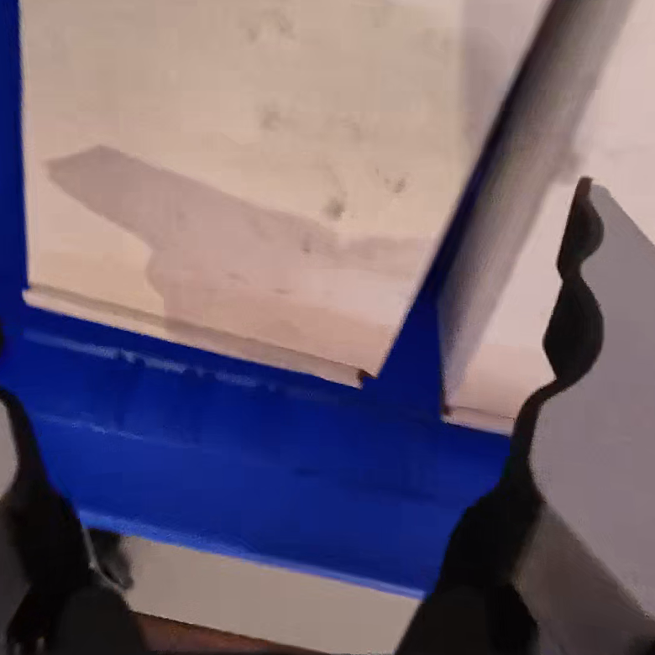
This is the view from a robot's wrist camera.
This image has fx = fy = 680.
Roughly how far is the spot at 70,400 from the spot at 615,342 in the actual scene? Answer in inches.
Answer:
About 6.1 inches, straight-line.
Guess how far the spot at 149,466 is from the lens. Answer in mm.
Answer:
Estimated at 191 millimetres.
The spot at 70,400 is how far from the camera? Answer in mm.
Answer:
The spot at 70,400 sits about 197 millimetres away.
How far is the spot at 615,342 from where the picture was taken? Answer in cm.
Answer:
Estimated at 9.3 centimetres.
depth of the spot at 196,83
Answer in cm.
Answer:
Maybe 14.2 centimetres.
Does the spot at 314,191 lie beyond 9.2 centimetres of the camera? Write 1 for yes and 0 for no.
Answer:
1
